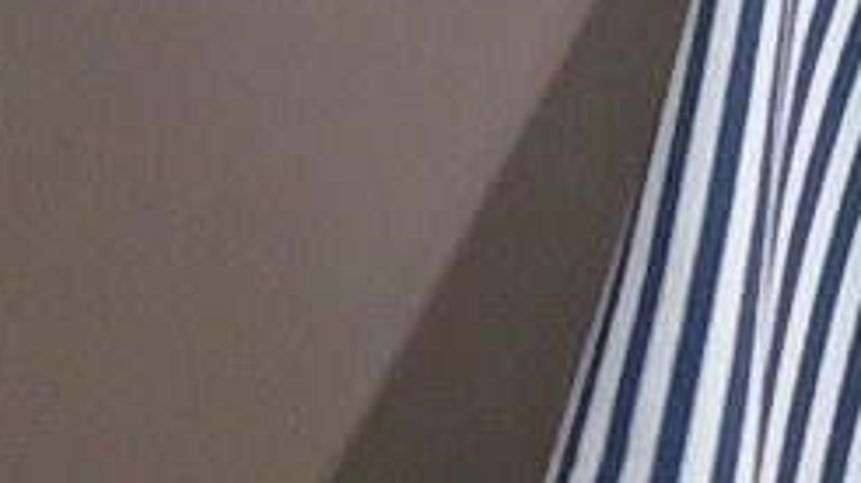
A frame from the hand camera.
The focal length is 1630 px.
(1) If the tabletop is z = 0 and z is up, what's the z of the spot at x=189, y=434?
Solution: Relative to the tabletop, the height of the spot at x=189, y=434 is 0.0 in.
